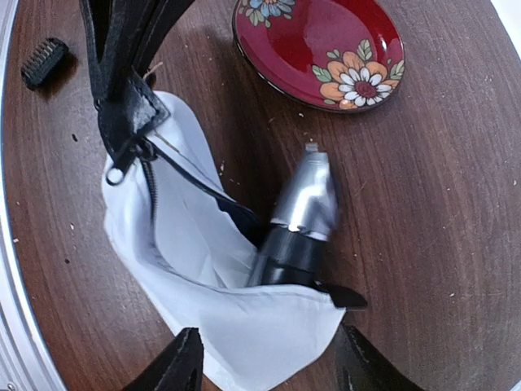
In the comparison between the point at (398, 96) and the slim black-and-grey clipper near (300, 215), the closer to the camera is the slim black-and-grey clipper near (300, 215).
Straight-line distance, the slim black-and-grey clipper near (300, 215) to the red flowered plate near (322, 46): 0.15 m.
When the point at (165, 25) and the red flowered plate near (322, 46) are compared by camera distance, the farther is the red flowered plate near (322, 46).
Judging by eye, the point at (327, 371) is 0.20 m from the camera.
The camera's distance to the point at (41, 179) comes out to 0.18 m.
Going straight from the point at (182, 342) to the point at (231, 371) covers 0.06 m.
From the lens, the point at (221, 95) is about 0.21 m away.
